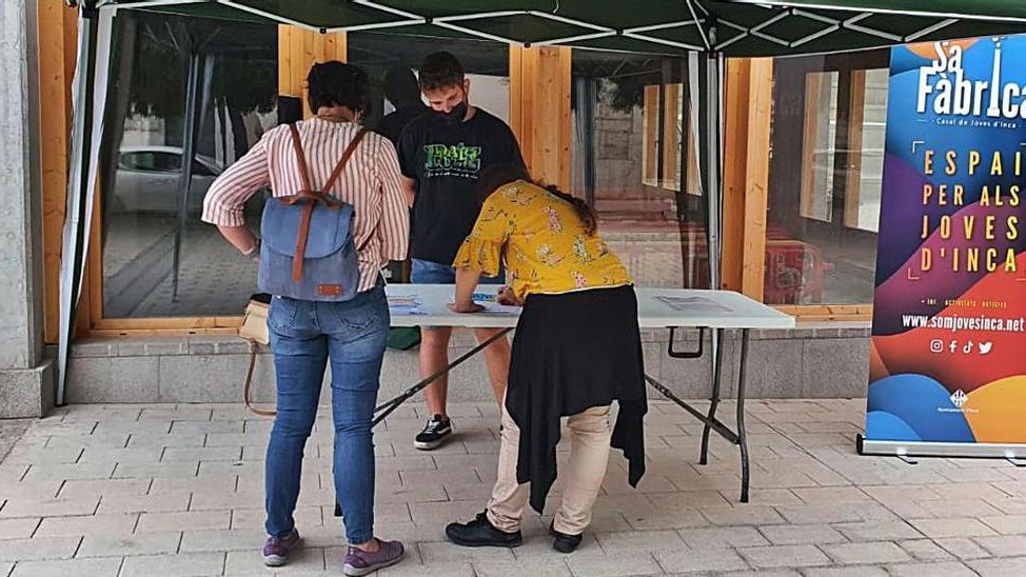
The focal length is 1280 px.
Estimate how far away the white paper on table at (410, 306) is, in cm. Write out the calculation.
Opposite edges: (388, 306), (423, 305)
Actual size ≈ 11.8 cm
Apparent size = √((423 − 388)² + (306 − 305)²) = 35 px
Depth = focal length × actual size ÷ apparent size = 1280 × 11.8 ÷ 35 = 431.5 cm
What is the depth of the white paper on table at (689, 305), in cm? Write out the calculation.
Opposite edges: (655, 298), (731, 310)
Actual size ≈ 28.3 cm
Apparent size = √((731 − 655)² + (310 − 298)²) = 77 px
Depth = focal length × actual size ÷ apparent size = 1280 × 28.3 ÷ 77 = 470.4 cm
